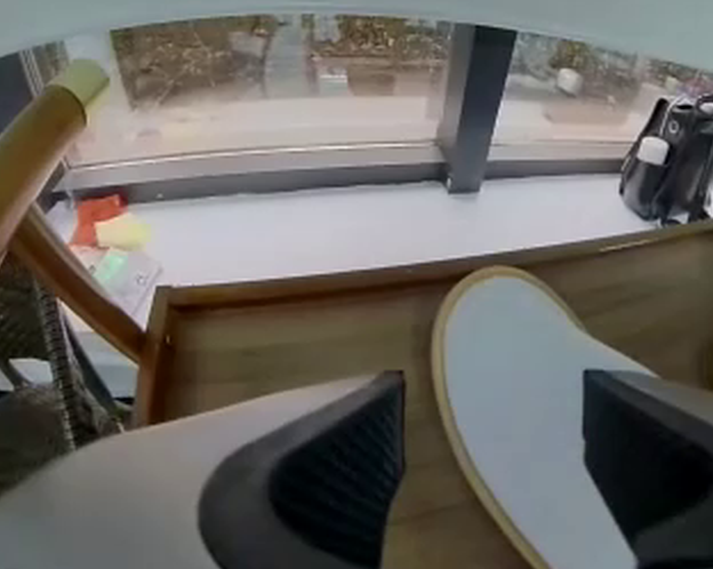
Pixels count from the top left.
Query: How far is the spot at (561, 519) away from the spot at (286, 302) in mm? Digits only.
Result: 196
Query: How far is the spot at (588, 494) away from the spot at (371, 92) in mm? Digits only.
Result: 777
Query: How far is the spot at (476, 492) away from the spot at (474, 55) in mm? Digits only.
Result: 568
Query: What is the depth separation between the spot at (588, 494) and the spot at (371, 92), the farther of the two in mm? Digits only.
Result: 554
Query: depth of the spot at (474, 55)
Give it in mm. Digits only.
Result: 453
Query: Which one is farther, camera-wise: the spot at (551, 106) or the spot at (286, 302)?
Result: spot at (551, 106)
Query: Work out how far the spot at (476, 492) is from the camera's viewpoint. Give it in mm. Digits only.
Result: 164
